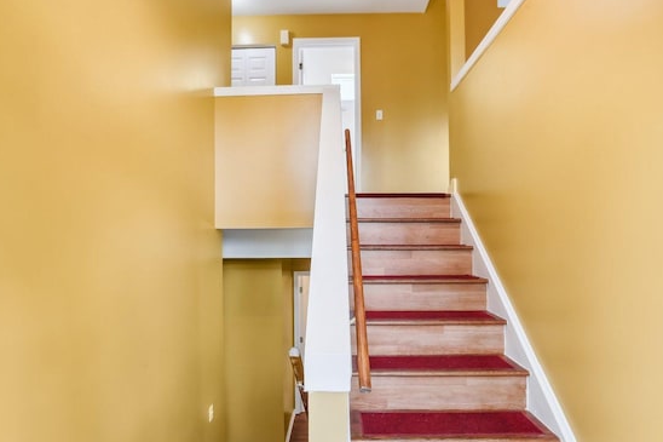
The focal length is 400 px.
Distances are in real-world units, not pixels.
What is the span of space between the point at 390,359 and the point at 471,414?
1.54ft

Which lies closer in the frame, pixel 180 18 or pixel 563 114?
pixel 563 114

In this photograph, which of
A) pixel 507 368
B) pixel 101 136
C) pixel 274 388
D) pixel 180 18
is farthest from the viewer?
pixel 274 388

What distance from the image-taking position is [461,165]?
125 inches

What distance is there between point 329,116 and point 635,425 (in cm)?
192

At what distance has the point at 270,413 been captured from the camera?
4.49 meters

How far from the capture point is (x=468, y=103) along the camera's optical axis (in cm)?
298

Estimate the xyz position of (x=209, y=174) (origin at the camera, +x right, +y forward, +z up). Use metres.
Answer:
(-0.87, 2.89, 0.33)

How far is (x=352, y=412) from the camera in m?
1.92

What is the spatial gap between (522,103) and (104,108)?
1.95 meters

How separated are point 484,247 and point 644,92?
1.50 m

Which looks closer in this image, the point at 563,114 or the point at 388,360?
the point at 563,114

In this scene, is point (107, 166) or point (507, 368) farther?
point (507, 368)

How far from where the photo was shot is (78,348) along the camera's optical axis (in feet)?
4.73

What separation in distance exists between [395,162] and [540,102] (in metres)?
3.01

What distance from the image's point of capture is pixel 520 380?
1.91 meters

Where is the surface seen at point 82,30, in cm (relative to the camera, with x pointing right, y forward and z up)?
(-91, 150, 69)

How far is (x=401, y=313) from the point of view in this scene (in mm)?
2425

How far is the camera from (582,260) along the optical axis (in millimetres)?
1526

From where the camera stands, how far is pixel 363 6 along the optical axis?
187 inches

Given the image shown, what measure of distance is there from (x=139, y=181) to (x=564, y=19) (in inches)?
77.8

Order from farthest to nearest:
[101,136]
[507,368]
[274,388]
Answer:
[274,388], [507,368], [101,136]

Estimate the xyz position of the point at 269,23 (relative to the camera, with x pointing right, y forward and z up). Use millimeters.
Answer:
(-755, 4977, 2387)
